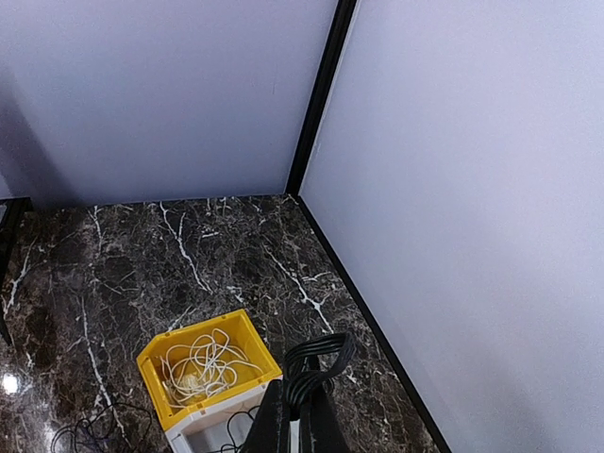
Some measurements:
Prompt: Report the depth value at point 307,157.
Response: Point 307,157 appears at a camera distance of 85.6 centimetres.

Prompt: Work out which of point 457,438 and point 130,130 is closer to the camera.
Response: Of point 457,438 and point 130,130, the lower depth value goes to point 457,438.

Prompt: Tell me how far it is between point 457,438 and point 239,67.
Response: The distance of point 457,438 from point 239,67 is about 84.9 centimetres.

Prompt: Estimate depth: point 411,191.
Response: Point 411,191 has a depth from the camera of 53.2 centimetres.

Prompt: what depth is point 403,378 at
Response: From the lens, point 403,378 is about 54.3 centimetres away.

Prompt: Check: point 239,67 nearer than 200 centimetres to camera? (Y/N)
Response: Y.

